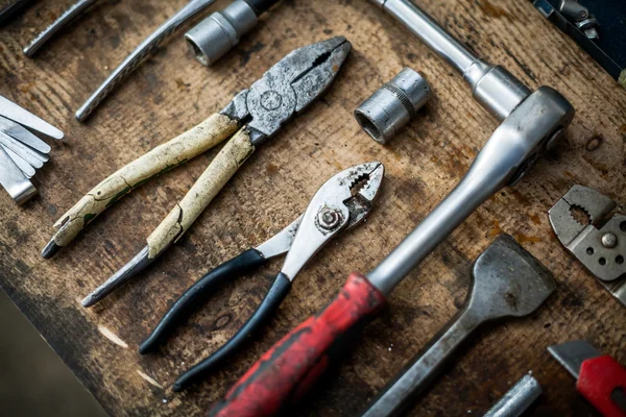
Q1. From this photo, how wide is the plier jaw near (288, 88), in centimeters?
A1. roughly 2.9 cm

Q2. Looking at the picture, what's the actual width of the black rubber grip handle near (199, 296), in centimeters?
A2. roughly 1.1 cm

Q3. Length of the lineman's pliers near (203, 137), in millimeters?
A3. roughly 203 mm

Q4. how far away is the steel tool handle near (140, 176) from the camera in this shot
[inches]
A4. roughly 18.3 in

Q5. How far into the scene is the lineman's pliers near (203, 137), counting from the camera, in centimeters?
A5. roughly 47.3 cm

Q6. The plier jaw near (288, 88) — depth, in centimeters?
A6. roughly 47.9 cm

